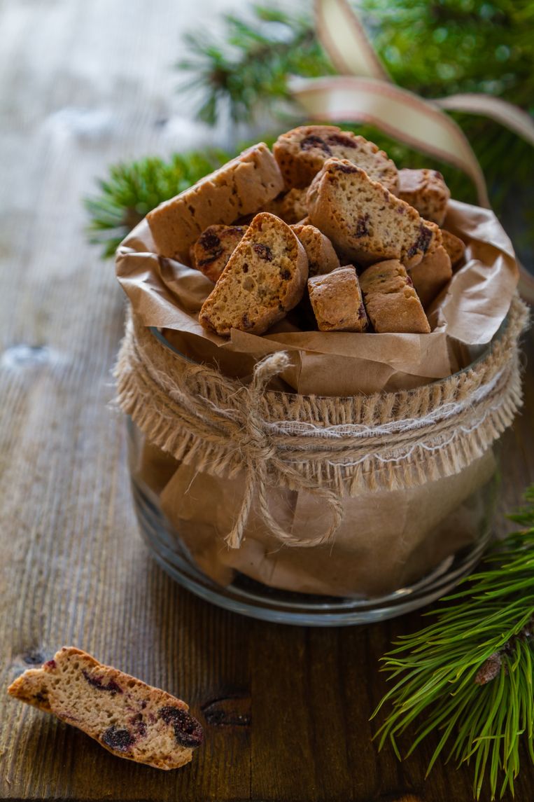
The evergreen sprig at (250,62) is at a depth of 28 inches.
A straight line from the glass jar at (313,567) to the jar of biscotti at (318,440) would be 2 inches long.
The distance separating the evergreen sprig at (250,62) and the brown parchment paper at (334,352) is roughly 13 inches.
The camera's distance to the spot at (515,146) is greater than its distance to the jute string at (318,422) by 9 inches.
